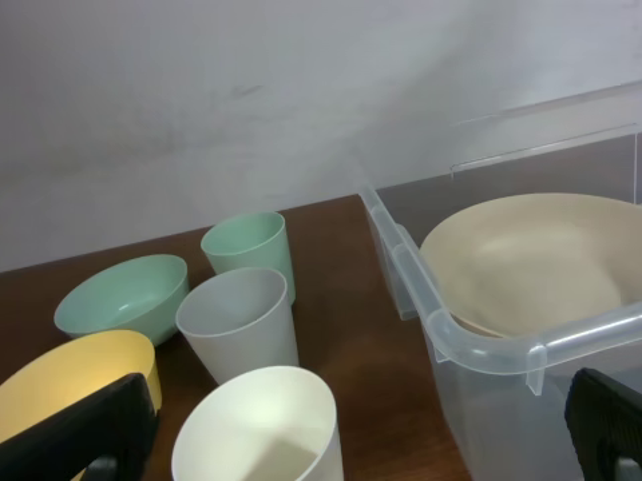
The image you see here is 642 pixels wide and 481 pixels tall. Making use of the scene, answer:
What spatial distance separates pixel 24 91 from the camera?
0.55 metres

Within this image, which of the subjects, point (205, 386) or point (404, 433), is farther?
point (205, 386)

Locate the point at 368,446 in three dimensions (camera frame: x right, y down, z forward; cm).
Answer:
(3.1, 13.4, 27.8)

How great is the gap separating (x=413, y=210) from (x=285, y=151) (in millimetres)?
255

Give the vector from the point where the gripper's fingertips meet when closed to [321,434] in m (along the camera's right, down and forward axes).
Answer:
(-0.008, 0.072, 0.142)

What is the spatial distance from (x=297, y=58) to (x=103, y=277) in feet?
1.11

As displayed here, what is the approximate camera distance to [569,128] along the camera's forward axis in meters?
0.39

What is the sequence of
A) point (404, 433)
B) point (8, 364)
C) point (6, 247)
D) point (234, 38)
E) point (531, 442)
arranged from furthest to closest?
point (6, 247) > point (234, 38) > point (8, 364) > point (404, 433) > point (531, 442)

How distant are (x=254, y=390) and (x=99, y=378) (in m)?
0.18

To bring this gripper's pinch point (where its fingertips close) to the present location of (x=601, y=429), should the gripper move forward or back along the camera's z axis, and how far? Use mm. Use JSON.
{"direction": "back", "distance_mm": 17}

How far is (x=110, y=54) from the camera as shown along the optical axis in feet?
1.77

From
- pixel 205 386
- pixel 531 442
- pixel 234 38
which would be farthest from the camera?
pixel 234 38

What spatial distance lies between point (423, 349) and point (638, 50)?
56.0 centimetres

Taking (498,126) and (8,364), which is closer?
(498,126)

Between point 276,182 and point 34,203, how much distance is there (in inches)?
12.54

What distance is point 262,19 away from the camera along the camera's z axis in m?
0.53

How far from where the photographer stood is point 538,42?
55.7 centimetres

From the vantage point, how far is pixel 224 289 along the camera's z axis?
0.33 m

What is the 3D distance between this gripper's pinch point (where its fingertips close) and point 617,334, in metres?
0.11

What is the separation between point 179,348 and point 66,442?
0.36 m

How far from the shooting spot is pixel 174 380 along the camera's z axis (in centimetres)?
37.7

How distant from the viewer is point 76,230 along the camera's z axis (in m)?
0.63

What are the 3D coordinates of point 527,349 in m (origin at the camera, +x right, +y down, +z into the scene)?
(0.074, 0.039, 0.148)

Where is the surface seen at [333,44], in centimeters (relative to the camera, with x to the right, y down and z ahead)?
(1.7, -24.6, 54.6)

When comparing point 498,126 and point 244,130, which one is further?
point 244,130

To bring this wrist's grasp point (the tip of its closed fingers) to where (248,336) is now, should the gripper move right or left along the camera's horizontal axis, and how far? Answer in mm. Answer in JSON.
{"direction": "left", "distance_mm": 55}

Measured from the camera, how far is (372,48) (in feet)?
1.81
